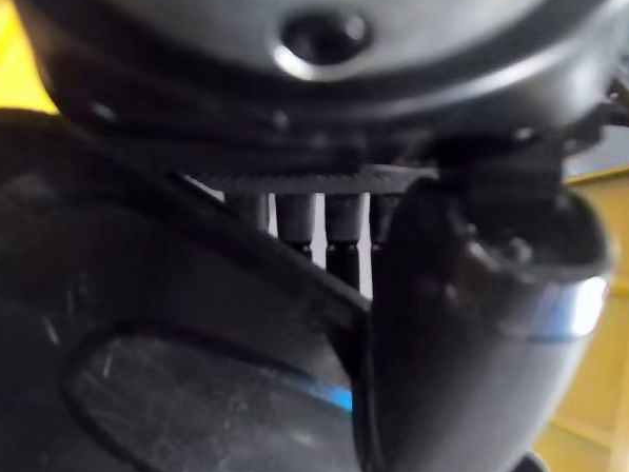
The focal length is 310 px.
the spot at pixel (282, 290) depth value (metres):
0.077
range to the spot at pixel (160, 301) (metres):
0.077
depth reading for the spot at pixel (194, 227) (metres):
0.075
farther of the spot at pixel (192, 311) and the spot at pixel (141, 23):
spot at pixel (192, 311)
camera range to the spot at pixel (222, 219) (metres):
0.075
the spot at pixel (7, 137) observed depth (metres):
0.068
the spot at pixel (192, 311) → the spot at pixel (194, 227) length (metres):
0.021
